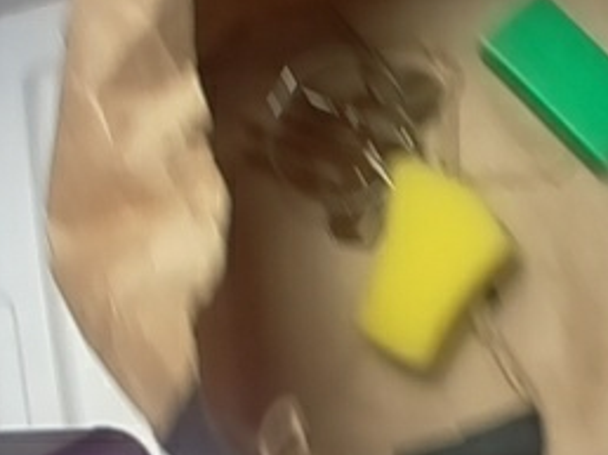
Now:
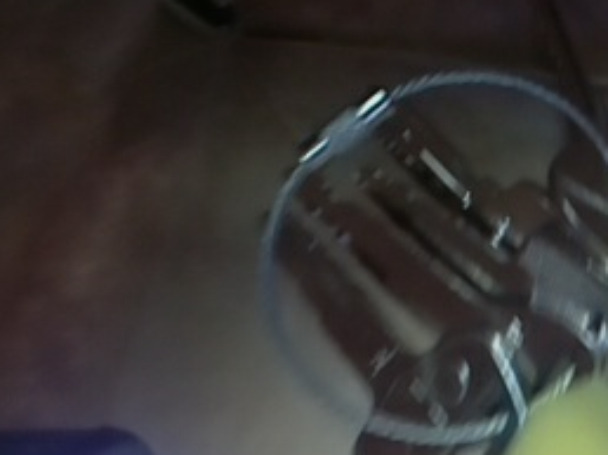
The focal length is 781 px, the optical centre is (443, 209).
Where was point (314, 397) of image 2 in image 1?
[301, 216]
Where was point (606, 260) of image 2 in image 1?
[398, 111]
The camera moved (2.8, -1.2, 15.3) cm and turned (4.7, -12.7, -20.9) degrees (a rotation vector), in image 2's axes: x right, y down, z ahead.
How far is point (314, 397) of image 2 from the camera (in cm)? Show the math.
Match in image 1: (301, 216)
Lens distortion: small
With the camera's turn undone = (301, 216) rotated by (-4.7, 12.7, 20.9) degrees = (467, 259)
Disparity in x = 467 − 314 = 153 px
Pixels from centre = 467 − 443 = 24 px
Depth = (focal length × move right − pixels from centre × move ahead) ÷ disparity = (781 × 2.8 − 24 × 15.3) ÷ 153 = (2186.8 − 367.2) ÷ 153 = 1819.6 ÷ 153 = 11.9 cm
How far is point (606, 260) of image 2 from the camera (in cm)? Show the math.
Match in image 1: (398, 111)
Lens distortion: small
With the camera's turn undone = (398, 111) rotated by (-4.7, 12.7, 20.9) degrees = (595, 195)
Disparity in y = 195 − 260 = -65 px
Pixels from centre = 195 − 209 = -14 px
Depth = (focal length × move down − pixels from centre × move ahead) ÷ disparity = (781 × (-1.2) − (-14) × 15.3) ÷ (-65) = (-937.2 − (-214.2)) ÷ (-65) = -723 ÷ (-65) = 11.1 cm
